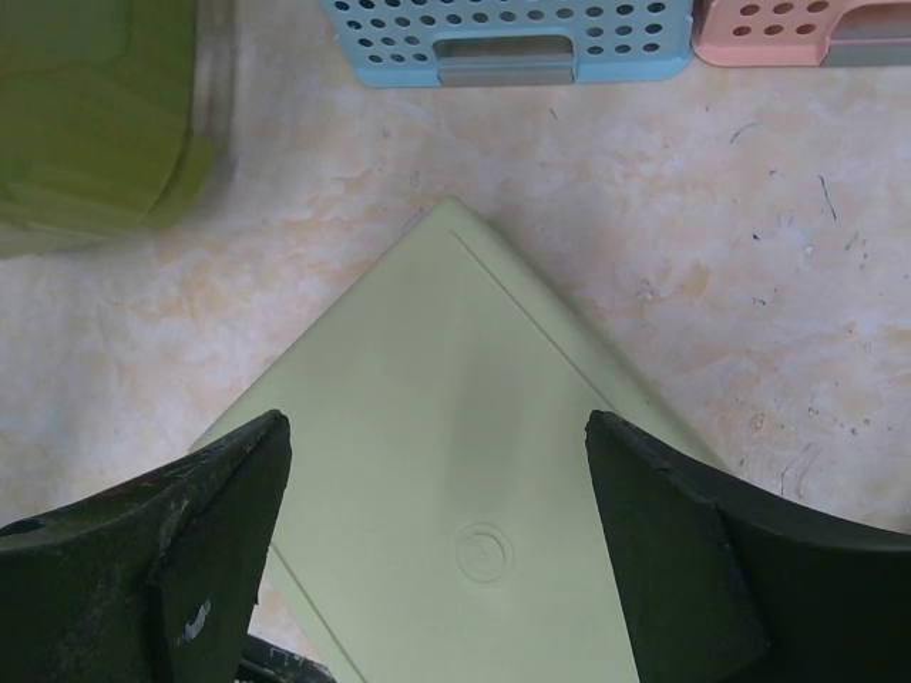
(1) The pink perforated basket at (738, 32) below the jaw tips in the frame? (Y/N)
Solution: N.
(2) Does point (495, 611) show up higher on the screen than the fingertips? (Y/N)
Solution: N.
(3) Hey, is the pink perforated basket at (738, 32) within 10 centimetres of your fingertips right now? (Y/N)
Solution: N.
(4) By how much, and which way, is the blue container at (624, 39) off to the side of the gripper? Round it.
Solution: 9 centimetres to the right.
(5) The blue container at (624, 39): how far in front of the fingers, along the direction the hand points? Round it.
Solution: Approx. 23 centimetres.
